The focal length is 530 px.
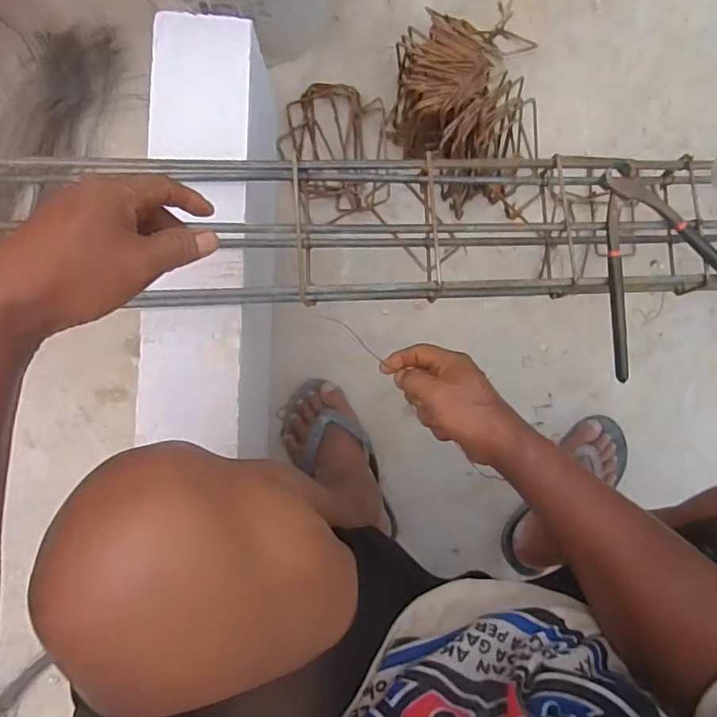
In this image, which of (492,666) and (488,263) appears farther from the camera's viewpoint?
(488,263)

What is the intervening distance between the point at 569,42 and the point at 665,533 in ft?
2.765

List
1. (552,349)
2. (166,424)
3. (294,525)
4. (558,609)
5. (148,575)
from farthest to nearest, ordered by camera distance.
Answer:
(552,349), (166,424), (558,609), (294,525), (148,575)

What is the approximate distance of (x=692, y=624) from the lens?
1.051ft

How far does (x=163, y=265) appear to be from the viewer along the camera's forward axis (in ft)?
1.077

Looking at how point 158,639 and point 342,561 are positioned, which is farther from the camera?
point 342,561

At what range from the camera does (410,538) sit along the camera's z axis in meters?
0.816

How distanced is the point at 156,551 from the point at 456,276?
61.3 cm

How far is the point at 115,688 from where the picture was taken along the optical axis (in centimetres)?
30.3

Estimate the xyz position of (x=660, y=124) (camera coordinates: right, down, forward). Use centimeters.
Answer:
(51.7, -40.1, 83.0)

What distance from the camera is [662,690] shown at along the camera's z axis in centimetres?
33.8

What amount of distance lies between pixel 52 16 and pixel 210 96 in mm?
392

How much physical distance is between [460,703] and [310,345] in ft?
1.852

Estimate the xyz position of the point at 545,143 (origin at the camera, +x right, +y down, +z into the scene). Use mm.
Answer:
(306, -352, 819)

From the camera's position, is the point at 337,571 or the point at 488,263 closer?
the point at 337,571

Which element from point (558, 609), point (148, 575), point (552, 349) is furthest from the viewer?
point (552, 349)

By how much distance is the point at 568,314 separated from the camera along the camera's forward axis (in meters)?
0.793

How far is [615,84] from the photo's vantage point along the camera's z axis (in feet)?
2.779

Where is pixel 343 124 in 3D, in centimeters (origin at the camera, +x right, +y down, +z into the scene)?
(-1.9, -35.4, 79.3)

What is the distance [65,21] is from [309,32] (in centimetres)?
33.9

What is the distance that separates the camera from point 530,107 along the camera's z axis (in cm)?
69.8

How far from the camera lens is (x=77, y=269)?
0.291 m

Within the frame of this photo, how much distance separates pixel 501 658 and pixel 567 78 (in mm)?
879
